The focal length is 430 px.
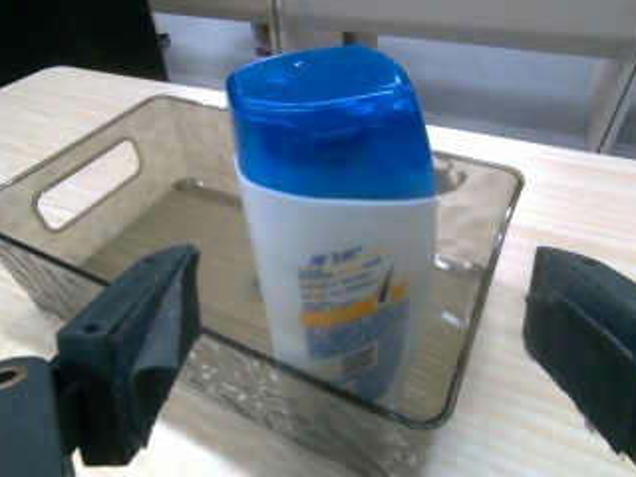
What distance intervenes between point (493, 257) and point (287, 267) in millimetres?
107

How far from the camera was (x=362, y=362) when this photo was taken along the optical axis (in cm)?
15.5

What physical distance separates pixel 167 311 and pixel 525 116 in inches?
74.13

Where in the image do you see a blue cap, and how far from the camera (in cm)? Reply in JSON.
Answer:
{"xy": [334, 138], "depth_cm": 9.2}

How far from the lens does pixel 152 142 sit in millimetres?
323

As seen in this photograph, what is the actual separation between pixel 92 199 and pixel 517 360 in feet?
1.10

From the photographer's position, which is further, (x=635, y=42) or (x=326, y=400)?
(x=635, y=42)

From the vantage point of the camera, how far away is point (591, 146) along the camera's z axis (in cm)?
142.7

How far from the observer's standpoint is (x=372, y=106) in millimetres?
92

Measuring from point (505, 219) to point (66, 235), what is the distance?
0.876 ft

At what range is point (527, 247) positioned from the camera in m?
0.29

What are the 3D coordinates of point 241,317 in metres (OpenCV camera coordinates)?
(-0.046, 0.047, 0.261)

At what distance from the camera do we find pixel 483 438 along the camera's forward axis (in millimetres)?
201

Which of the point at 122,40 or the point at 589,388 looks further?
the point at 122,40

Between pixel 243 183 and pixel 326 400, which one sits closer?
pixel 243 183

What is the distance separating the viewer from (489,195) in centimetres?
24.2

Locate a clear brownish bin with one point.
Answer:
[40,239]

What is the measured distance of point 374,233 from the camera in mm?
113

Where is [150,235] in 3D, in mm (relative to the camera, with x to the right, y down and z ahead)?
(-124, -2, 319)
